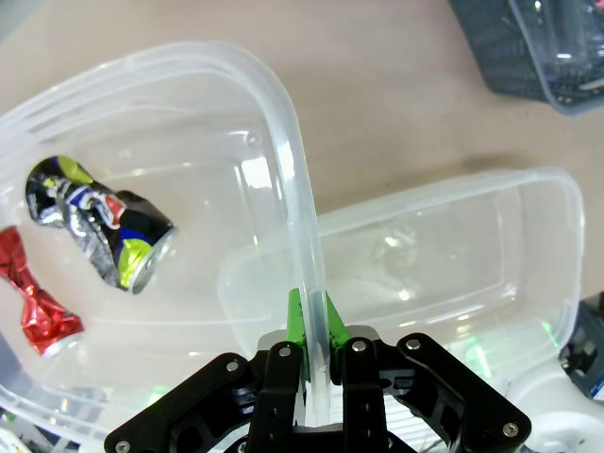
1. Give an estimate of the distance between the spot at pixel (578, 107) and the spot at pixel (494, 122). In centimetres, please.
~12.5 cm
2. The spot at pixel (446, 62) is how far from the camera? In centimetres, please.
I'd say 28.0 cm.
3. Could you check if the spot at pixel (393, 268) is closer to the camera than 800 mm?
yes
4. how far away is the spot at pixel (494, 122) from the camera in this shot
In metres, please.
About 0.296 m.
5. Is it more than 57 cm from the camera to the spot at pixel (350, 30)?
no
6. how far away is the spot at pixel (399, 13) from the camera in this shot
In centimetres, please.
Around 26.7 cm.
